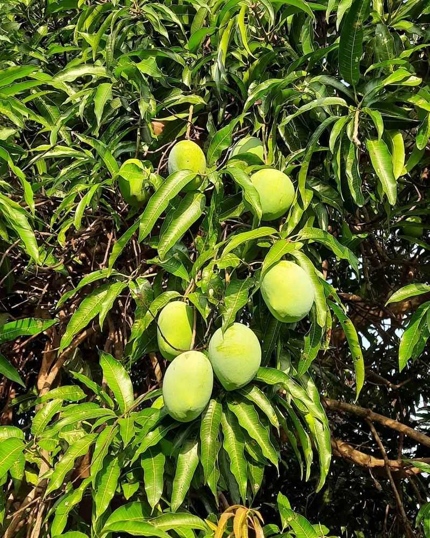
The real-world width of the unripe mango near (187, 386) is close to 0.08 meters.
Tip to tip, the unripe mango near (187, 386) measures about 0.11 meters.
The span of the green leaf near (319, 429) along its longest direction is 0.19 meters.
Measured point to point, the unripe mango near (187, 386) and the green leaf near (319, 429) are 0.28 meters apart.
